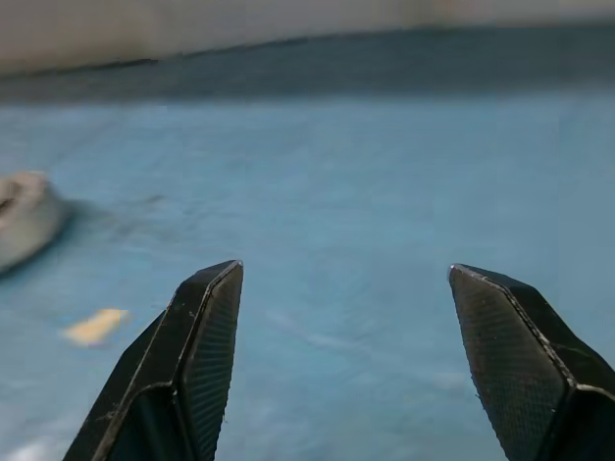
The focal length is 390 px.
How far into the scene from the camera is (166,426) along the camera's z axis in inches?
2.39

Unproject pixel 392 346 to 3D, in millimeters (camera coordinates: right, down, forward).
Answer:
(37, 50, 168)

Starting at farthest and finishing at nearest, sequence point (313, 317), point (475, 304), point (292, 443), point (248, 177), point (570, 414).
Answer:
point (248, 177)
point (313, 317)
point (292, 443)
point (475, 304)
point (570, 414)

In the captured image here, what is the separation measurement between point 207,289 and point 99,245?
0.801 feet

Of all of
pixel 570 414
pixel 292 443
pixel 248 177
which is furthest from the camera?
pixel 248 177

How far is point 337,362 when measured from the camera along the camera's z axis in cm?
17.0

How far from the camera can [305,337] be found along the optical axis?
0.598 feet

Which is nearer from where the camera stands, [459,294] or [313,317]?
[459,294]

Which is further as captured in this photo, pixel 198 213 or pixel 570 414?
pixel 198 213

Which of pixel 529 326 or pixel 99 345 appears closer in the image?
pixel 529 326

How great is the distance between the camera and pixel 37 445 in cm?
17.3

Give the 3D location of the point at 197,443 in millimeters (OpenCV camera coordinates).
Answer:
(-19, 37, 66)

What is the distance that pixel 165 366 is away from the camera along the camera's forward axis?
0.06m

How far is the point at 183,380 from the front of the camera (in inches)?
2.43

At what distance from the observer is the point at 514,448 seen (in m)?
0.07

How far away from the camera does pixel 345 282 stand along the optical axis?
0.20 meters

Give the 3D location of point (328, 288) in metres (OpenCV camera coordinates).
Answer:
(0.011, 0.030, 0.202)

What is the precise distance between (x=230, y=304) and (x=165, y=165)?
0.993 ft

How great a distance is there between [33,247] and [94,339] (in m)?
0.13

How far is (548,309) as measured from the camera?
0.244 feet

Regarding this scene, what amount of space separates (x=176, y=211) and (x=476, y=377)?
25.2cm

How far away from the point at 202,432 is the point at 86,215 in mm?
308

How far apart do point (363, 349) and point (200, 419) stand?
11.4 cm
